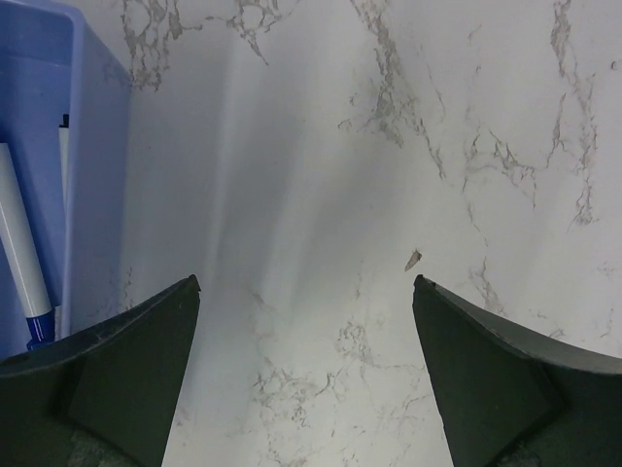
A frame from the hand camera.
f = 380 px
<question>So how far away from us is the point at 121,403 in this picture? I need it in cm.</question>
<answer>Approx. 8.9 cm</answer>
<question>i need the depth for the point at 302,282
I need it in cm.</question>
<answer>Approx. 18.5 cm</answer>
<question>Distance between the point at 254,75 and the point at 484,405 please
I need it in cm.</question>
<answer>Approx. 14.5 cm</answer>
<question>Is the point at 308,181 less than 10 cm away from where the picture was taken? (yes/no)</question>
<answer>No</answer>
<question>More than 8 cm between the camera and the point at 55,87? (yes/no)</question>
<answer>Yes</answer>
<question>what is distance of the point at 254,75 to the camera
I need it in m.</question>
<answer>Approx. 0.161 m</answer>
